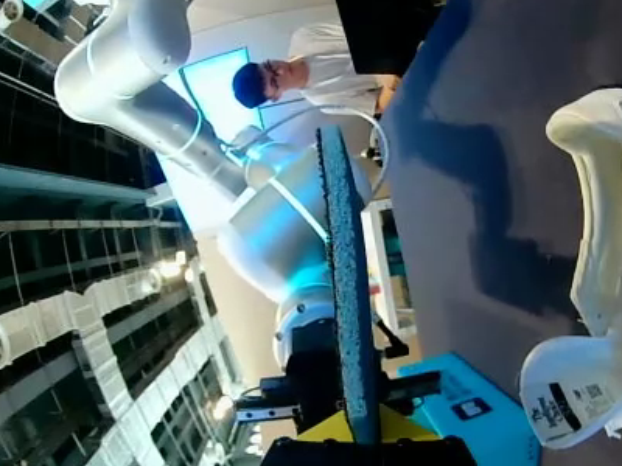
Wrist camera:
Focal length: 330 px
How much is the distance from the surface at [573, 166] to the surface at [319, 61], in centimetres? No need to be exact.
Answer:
My estimate is 130 cm.
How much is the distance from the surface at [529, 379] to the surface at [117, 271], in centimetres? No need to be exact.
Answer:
My estimate is 606 cm.
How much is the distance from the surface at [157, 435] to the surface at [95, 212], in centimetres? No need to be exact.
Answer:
My estimate is 374 cm.
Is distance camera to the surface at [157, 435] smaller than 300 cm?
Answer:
No.
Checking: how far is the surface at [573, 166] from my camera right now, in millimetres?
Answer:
I'd estimate 239 mm.
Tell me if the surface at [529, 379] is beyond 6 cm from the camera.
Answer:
Yes.
